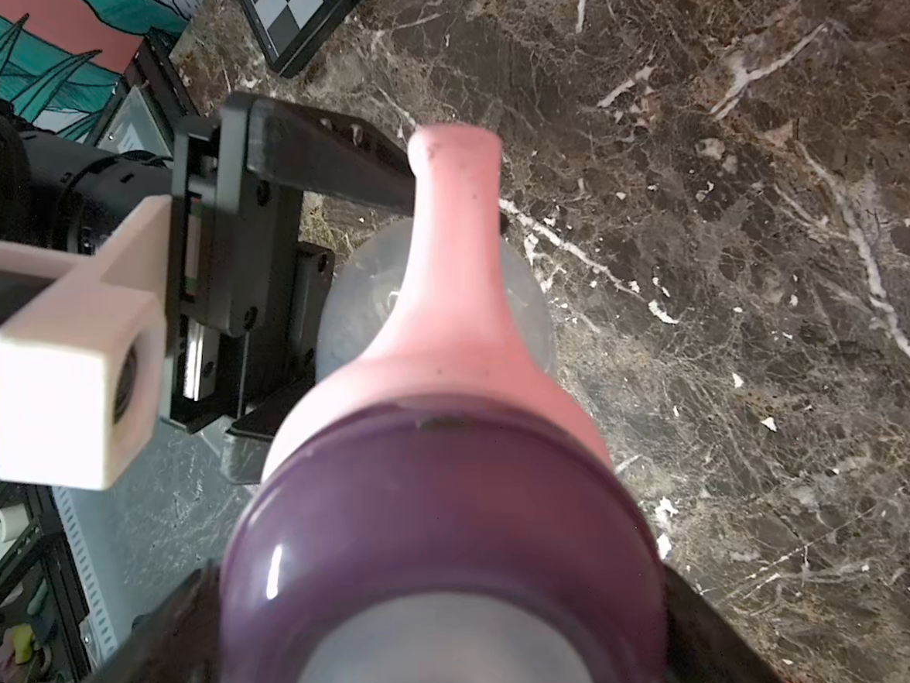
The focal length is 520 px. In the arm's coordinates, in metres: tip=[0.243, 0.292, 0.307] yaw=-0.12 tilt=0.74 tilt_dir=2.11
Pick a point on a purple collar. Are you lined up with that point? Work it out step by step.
Purple collar: pixel (439, 526)
Spot straight below the gripper: (423, 594)
Offset right in the picture ≈ 0.018 m
Offset up in the picture ≈ 0.022 m
Picture right, in the arm's axes = (cos(yaw), sin(yaw)) = (cos(-0.12), sin(-0.12)) = (0.993, -0.120)
Picture up, in the arm's axes = (-sin(yaw), cos(yaw)) = (0.120, 0.993)
Move = offset right × picture right + offset up × picture up = 0.018 × (0.993, -0.120) + 0.022 × (0.120, 0.993) = (0.021, 0.020) m
Goal = tip + move = (0.243, 0.292) + (0.021, 0.020) = (0.264, 0.312) m
Distance to move = √(0.021² + 0.020²) = 0.029 m
Lined up (within 0.02 m)? 0.029 ≥ 0.02, so no
